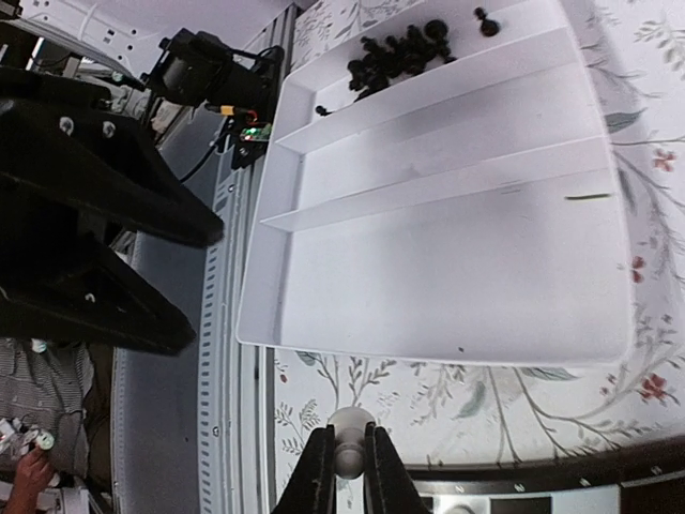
Question: Work out how far the point at column 580, row 334 is from the camera's viewpoint. In m, please. Digits only.
Answer: 0.150

Question: Depth check: which is nearer the camera, the point at column 373, row 192 or the point at column 408, row 459?
Answer: point at column 408, row 459

Question: Seen from the camera, which is farther off, the point at column 110, row 417 or the point at column 278, row 179?
Answer: point at column 110, row 417

Question: For the point at column 434, row 315 and the point at column 553, row 235, which is farther from the camera?
Answer: point at column 434, row 315

Question: Estimate how far the point at column 373, row 192 lies from the point at column 553, row 235 in the physical scene. In m, please. Digits only.
Answer: 0.114

Question: If I drew a straight line from the point at column 110, row 417 to the point at column 580, row 334, how long would it be? In m, please. Digits only.
Answer: 0.850

Question: Tell me how far it is between the point at column 278, row 179 and the point at column 434, row 315. In m, please. Digits only.
Answer: 0.193

